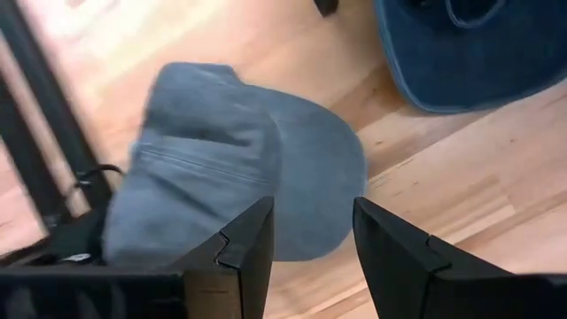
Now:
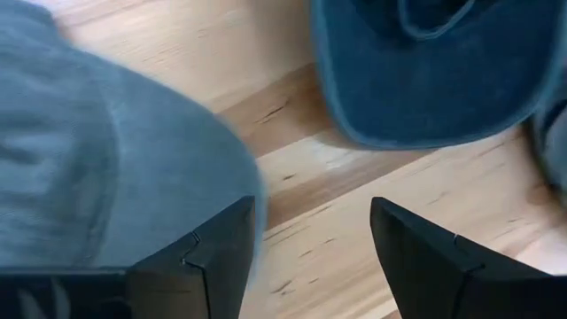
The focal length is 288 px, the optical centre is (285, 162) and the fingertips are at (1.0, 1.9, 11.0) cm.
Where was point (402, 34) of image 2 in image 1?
[454, 26]
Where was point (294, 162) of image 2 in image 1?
[383, 132]
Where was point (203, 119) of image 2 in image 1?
[322, 112]
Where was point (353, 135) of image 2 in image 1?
[425, 107]
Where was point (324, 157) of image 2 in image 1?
[405, 125]
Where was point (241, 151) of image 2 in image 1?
[346, 128]
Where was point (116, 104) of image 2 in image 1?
[273, 111]
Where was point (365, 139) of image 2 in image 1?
[435, 108]
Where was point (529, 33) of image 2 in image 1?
out of view
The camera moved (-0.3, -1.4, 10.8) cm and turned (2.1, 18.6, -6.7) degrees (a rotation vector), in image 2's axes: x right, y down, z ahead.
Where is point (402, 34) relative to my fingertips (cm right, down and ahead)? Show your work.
In image 1: (454, 26)
Lens distortion: small
Corrected for the turn = (454, 26) rotated by (-2.1, -18.6, 6.7) degrees = (355, 67)
Parallax in x = 355 - 402 = -47 px
Pixels from centre = 355 - 285 = 70 px
Depth = (focal length × move right - pixels from centre × move ahead) / parallax = (288 × (-0.3) - 70 × 10.8) / (-47) = (-86.4 - 756) / (-47) = -842.4 / (-47) = 17.9 cm
Right of the camera = (x - centre x) × depth / focal length = (402 - 285) × 17.9 / 288 = 7.3 cm
Down from the camera = (y - centre y) × depth / focal length = (34 - 162) × 17.9 / 288 = -8.0 cm
From the fingertips = (right, down, depth) - fingertips = (7.3, -8.0, 17.9) - (1.0, 1.9, 11.0) = (6.3, -9.9, 6.9) cm
Between the fingers? no
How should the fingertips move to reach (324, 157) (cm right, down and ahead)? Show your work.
In image 1: (405, 125)
Lens distortion: small
Corrected for the turn = (405, 125) rotated by (-2.1, -18.6, 6.7) degrees = (308, 146)
Parallax in x = 308 - 324 = -16 px
Pixels from centre = 308 - 285 = 23 px
Depth = (focal length × move right - pixels from centre × move ahead) / parallax = (288 × (-0.3) - 23 × 10.8) / (-16) = (-86.4 - 248.4) / (-16) = -334.8 / (-16) = 20.9 cm
Right of the camera = (x - centre x) × depth / focal length = (324 - 285) × 20.9 / 288 = 2.8 cm
Down from the camera = (y - centre y) × depth / focal length = (157 - 162) × 20.9 / 288 = -0.4 cm
From the fingertips = (right, down, depth) - fingertips = (2.8, -0.4, 20.9) - (1.0, 1.9, 11.0) = (1.8, -2.3, 9.9) cm
Between the fingers? no
